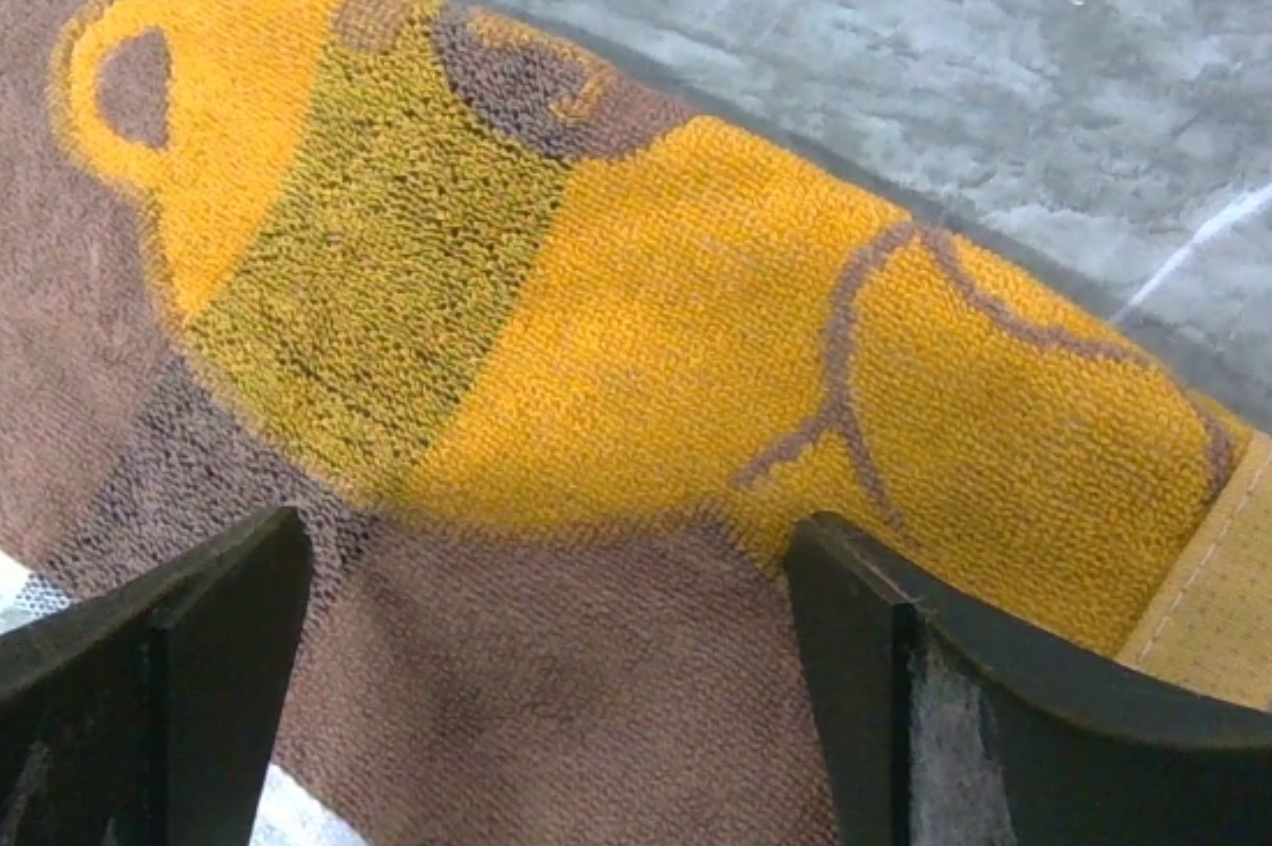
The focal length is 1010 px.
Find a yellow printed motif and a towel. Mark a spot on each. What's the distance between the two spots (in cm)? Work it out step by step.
Yellow printed motif: pixel (558, 315), depth ~ 16.2 cm
Towel: pixel (204, 234), depth ~ 17.7 cm
Difference in the image plane ~ 6.5 cm
Depth difference = 17.7 - 16.2 = 1.5 cm
Distance = sqrt(difference in the image plane**2 + depth difference**2) = sqrt(6.5**2 + 1.5**2) = 6.7 cm
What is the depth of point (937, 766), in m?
0.087
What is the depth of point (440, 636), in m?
0.160
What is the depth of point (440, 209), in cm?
16.9
